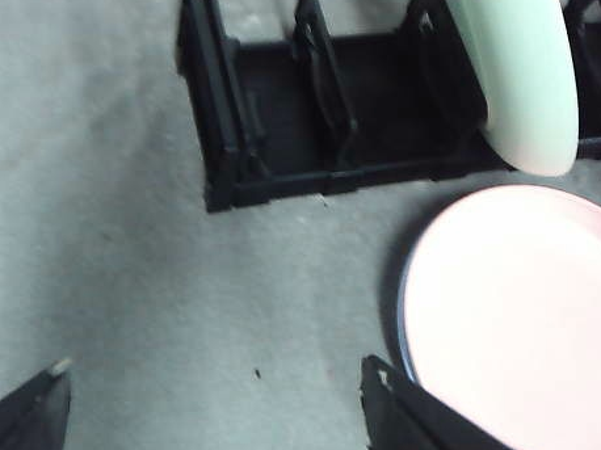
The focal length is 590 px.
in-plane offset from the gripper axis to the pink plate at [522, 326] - 19.3 cm right, then 11.8 cm down
